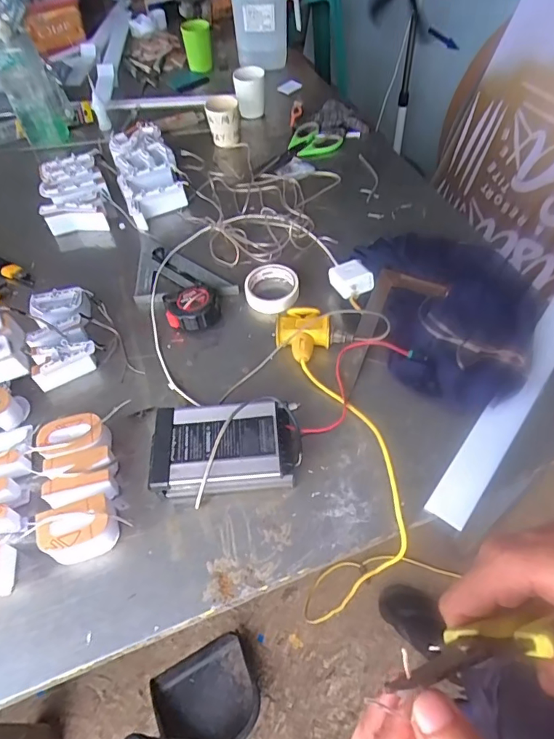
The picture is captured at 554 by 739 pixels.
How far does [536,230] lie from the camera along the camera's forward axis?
5.015ft

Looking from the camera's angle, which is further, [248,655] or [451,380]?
[248,655]

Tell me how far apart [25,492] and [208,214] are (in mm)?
621

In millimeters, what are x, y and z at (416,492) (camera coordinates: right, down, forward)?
(178, 156, 627)

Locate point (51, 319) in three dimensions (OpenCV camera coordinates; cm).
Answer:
(-36.1, -8.0, 78.6)

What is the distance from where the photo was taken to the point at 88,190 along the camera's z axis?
3.363 ft

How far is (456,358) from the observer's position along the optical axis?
2.338 feet

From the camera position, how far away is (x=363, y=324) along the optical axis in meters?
0.738

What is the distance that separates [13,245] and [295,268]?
535 mm

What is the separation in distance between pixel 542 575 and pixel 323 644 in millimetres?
1083

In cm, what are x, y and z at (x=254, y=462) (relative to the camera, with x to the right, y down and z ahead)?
(-2.8, 11.6, 61.5)

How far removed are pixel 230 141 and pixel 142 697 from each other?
1.336 metres

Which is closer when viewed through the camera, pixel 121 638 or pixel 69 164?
pixel 121 638

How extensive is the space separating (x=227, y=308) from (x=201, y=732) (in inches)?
37.51

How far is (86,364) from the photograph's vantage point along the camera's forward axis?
77.3cm

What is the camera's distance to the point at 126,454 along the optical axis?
2.320 feet

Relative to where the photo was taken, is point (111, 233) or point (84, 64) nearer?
point (111, 233)

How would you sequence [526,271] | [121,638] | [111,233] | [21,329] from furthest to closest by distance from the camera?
[526,271], [111,233], [21,329], [121,638]

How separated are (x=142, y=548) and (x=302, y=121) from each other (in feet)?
3.706

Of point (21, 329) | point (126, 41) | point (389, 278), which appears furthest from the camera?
point (126, 41)

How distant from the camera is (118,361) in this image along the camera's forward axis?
0.780m

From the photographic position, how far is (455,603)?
0.277 meters

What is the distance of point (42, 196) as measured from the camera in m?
1.031
